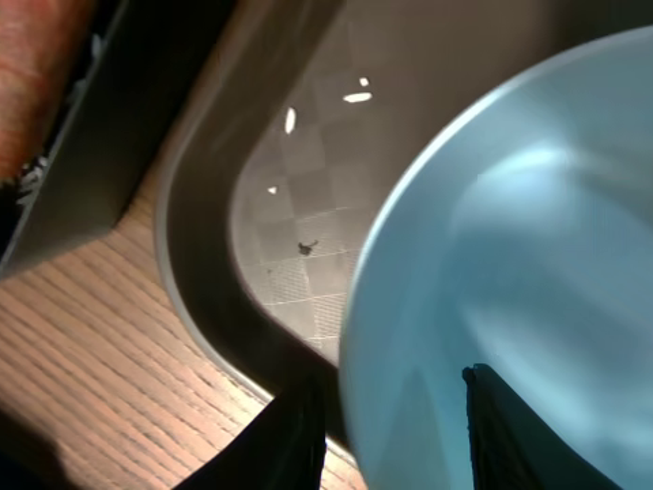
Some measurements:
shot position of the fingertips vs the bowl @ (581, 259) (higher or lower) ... Lower
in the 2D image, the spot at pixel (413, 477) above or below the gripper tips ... Below
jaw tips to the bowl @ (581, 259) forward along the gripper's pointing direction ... 3.2 centimeters
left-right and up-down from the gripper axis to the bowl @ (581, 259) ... Right by 5.1 centimeters, then up by 1.9 centimeters
